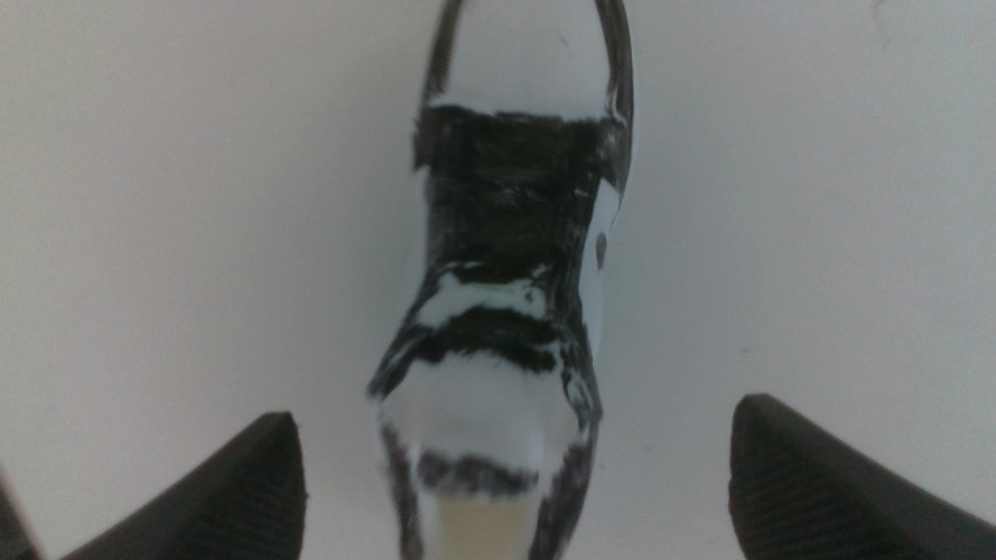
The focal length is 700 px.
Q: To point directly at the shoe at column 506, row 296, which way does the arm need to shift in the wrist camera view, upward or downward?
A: Up
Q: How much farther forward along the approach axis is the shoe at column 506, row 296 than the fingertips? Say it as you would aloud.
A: Four centimetres
